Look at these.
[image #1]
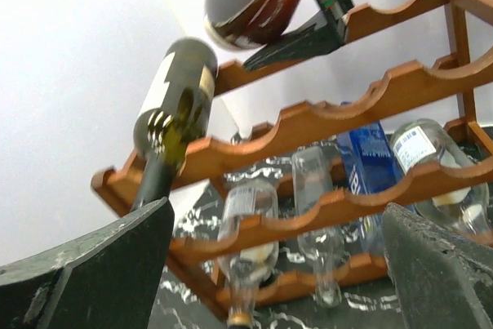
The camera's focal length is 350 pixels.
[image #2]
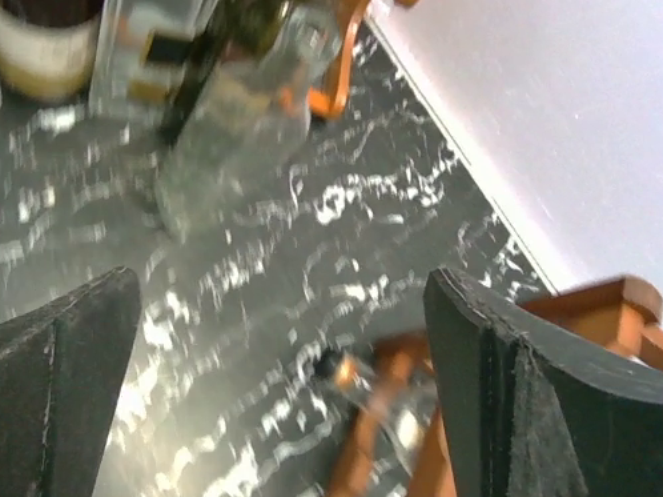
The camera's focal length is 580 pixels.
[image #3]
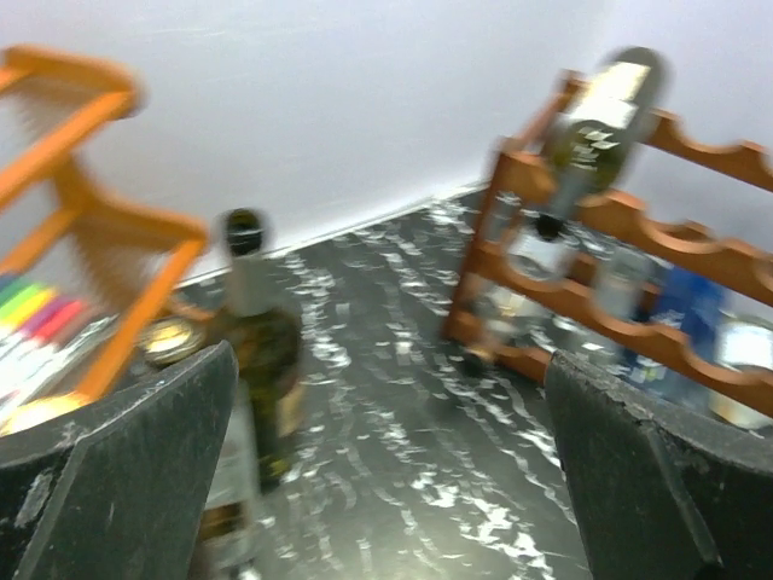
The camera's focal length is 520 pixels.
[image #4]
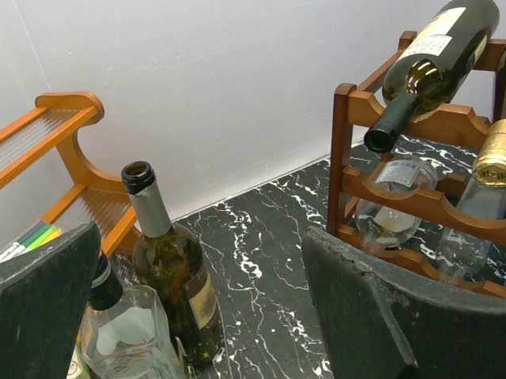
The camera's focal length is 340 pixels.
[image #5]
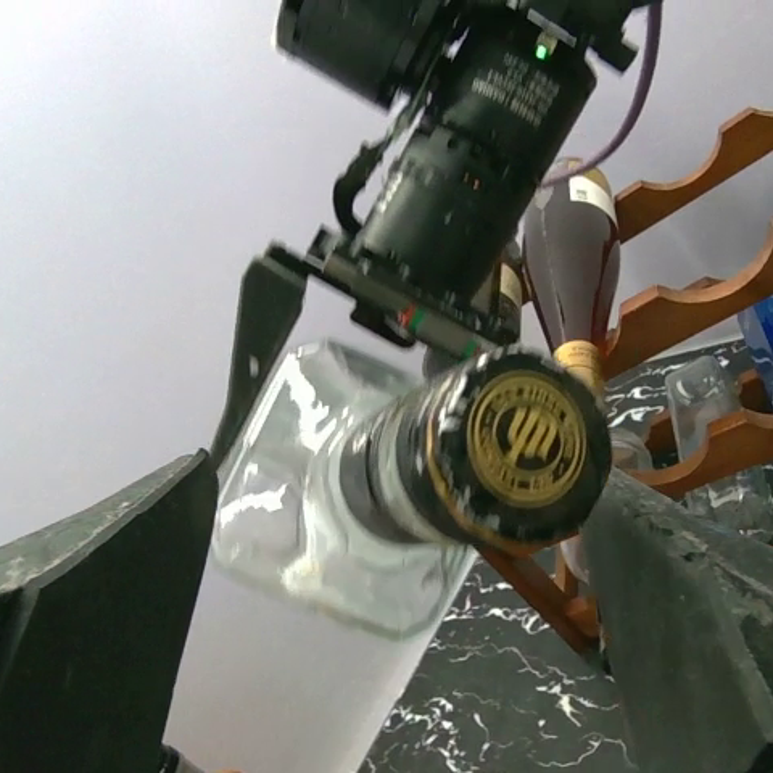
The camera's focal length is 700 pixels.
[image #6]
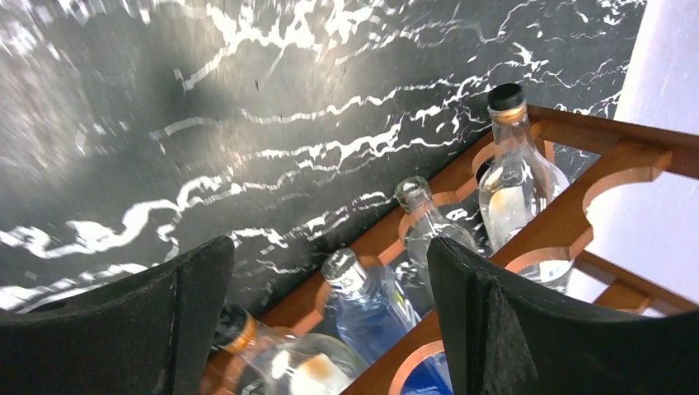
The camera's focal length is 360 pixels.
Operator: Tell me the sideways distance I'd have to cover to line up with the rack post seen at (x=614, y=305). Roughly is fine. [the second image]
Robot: 171 millimetres to the right
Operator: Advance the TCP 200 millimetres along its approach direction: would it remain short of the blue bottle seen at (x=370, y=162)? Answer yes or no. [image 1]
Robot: yes
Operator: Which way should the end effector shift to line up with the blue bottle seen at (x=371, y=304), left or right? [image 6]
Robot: right
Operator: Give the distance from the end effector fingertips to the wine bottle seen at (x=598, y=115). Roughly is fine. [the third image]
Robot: 404 millimetres
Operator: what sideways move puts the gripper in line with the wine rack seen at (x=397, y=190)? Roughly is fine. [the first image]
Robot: 124 millimetres to the right
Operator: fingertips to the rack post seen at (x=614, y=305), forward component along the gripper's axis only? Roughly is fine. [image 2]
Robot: 76 millimetres
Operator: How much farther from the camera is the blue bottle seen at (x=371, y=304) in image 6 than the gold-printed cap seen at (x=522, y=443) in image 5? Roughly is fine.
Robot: 194 millimetres
